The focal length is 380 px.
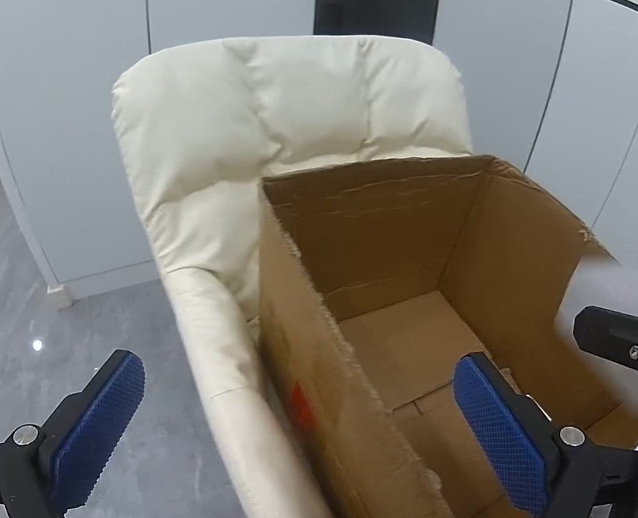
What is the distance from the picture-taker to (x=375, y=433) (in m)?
0.17

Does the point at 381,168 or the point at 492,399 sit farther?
the point at 381,168

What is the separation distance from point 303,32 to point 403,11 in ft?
0.95

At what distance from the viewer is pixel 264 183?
0.913 feet

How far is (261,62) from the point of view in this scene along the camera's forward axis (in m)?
0.41

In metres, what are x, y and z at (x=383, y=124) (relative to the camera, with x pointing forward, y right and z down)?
(0.512, 0.095, -0.192)

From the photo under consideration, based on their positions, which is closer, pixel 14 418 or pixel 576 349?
pixel 576 349

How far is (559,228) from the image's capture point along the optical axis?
32.0 centimetres

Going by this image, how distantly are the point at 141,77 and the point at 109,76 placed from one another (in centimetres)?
42.8

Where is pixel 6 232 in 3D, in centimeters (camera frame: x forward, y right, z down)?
(111.8, -124.7, -9.4)

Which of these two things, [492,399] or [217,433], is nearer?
[492,399]

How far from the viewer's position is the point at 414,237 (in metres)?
0.42

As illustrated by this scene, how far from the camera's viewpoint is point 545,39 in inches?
41.76

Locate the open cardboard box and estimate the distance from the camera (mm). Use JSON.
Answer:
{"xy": [423, 355], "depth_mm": 433}

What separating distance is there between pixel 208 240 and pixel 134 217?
619 mm

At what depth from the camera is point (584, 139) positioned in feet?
3.90

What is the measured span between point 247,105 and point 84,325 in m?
0.83

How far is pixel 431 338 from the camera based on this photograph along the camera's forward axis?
0.45 meters

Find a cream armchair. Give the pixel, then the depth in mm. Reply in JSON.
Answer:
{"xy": [239, 153], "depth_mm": 409}
